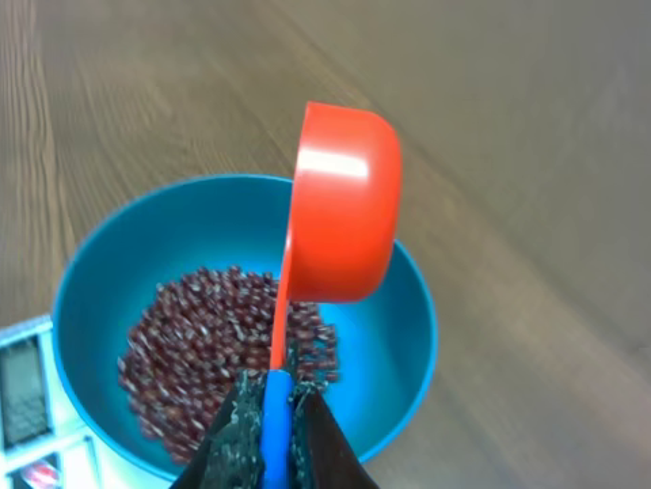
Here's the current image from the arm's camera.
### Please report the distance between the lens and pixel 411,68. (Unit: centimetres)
Depth: 50.4 cm.

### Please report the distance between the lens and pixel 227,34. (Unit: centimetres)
Depth: 65.6 cm.

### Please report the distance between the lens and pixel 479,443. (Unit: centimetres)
Depth: 28.2 cm.

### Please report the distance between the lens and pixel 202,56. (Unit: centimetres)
Depth: 58.8 cm.

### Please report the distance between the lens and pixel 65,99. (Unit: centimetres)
Depth: 45.4 cm.

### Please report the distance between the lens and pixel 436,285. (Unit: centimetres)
Depth: 37.1 cm.

